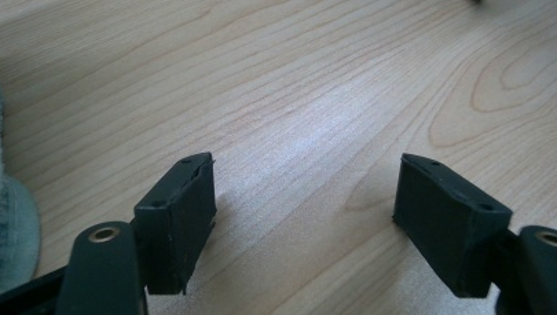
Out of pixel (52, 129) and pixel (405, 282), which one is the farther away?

Pixel (52, 129) is farther.

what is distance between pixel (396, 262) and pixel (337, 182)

About 33 mm.

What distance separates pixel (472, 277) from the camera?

It's roughly 67 mm from the lens.

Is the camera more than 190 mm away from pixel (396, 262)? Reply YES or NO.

NO

